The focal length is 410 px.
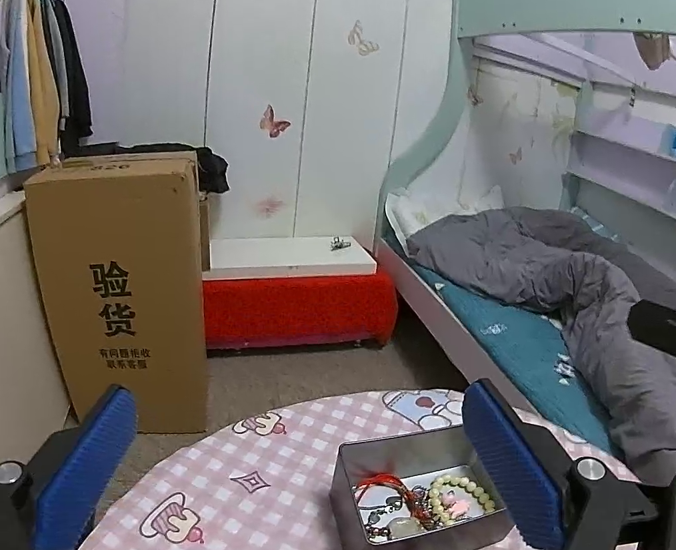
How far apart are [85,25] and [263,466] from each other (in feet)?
5.170

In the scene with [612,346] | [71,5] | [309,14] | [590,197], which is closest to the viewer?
[612,346]

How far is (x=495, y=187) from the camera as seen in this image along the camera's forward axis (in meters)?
1.946

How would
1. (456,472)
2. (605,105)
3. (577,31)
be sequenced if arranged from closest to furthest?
(456,472)
(577,31)
(605,105)

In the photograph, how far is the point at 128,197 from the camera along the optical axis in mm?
861

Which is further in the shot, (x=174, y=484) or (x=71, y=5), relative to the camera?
(x=71, y=5)

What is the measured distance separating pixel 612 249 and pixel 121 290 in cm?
172.2

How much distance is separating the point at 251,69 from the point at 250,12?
0.240 m

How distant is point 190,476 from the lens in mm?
320

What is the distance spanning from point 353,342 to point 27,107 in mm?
1518

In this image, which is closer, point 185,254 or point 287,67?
point 185,254

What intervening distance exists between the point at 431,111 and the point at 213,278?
118.5 cm

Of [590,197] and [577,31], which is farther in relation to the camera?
[590,197]

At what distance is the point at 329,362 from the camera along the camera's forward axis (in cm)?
164.3

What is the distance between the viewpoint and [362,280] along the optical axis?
1.557 m

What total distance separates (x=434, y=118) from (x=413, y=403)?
1584 mm

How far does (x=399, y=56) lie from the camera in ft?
5.183

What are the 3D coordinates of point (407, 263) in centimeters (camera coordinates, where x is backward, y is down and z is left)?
(-160.8, -4.3, -27.4)

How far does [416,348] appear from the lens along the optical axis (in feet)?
5.873

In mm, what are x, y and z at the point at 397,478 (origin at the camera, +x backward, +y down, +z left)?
(-338, 183, -56)

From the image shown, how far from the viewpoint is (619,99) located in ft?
5.439

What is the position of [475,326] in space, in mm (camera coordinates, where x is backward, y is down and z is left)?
(-1187, 154, -416)

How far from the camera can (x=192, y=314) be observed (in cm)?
106.0
